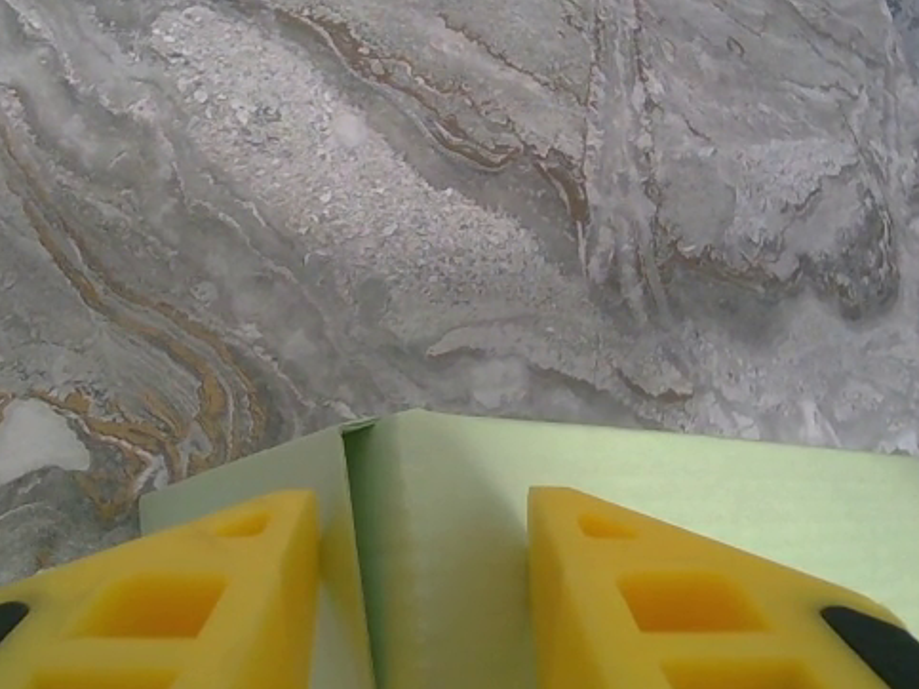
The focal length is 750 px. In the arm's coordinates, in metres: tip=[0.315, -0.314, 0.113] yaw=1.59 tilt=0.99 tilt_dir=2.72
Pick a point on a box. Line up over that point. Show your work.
Box: pixel (455, 497)
Spot straight below the gripper: (419, 533)
Gap right in the picture ≈ 0.003 m
Gap up in the picture ≈ 0.005 m
Picture right, in the arm's axes = (cos(yaw), sin(yaw)) = (cos(1.59), sin(1.59)) = (-0.019, 1.000)
Picture up, in the arm's axes = (-sin(yaw), cos(yaw)) = (-1.000, -0.019)
Move = gap right × picture right + gap up × picture up = 0.003 × (-0.019, 1.000) + 0.005 × (-1.000, -0.019) = (-0.005, 0.003) m
Goal = tip + move = (0.315, -0.314) + (-0.005, 0.003) = (0.310, -0.311) m
Distance to move = √((-0.005)² + 0.003²) = 0.006 m
Lined up to begin with (within 0.02 m)? 0.006 < 0.02, so yes
